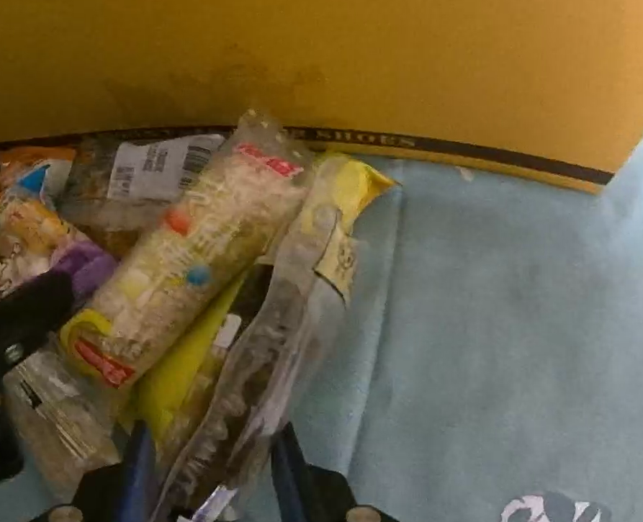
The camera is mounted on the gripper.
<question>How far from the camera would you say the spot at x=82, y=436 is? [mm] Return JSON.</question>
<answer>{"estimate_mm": 127}</answer>
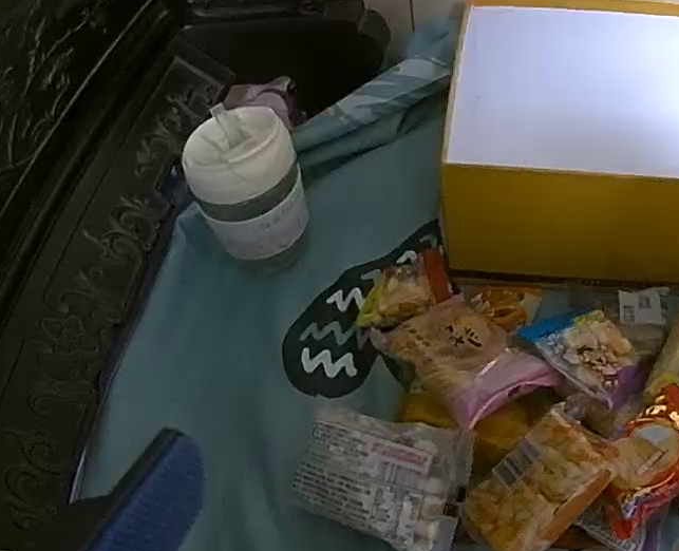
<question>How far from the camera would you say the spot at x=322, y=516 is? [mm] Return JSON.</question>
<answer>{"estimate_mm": 390}</answer>
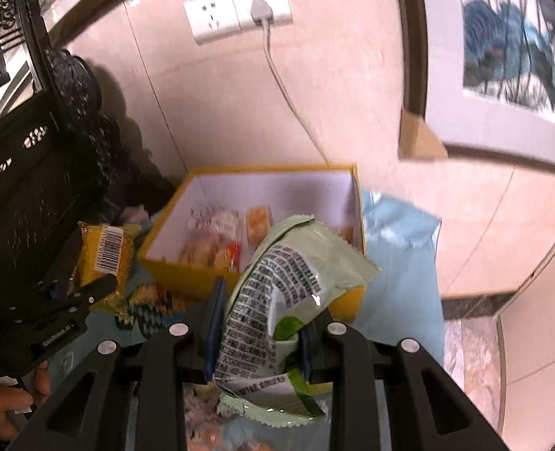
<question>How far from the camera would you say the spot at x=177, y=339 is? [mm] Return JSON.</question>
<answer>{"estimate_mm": 70}</answer>
